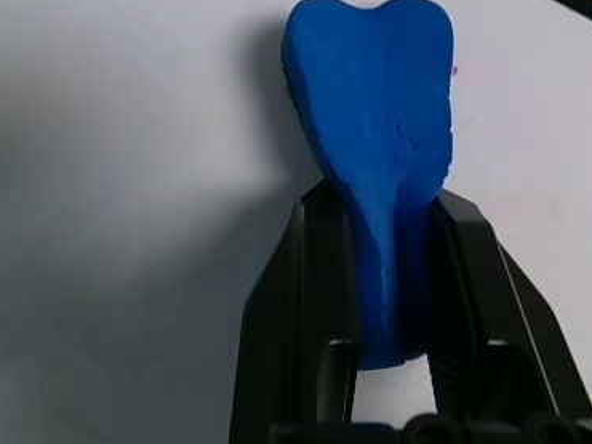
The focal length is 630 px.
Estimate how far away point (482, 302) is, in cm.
9.2
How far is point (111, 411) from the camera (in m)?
0.150
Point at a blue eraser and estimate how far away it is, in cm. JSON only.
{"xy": [372, 124], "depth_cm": 12.3}
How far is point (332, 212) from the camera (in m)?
0.111
